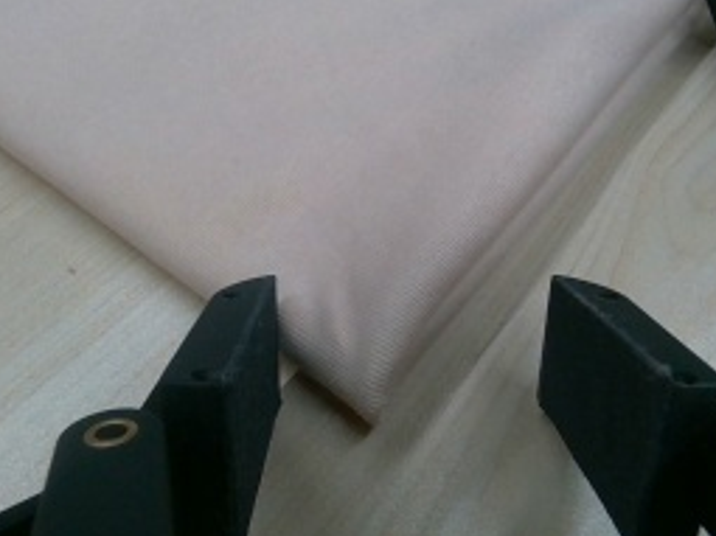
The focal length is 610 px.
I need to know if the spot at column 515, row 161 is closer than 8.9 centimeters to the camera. No
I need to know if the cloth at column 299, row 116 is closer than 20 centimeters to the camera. Yes
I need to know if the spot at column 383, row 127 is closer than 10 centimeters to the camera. No
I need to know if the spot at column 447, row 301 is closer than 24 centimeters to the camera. Yes
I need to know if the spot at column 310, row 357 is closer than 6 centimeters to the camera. No
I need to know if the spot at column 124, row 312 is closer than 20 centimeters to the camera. Yes
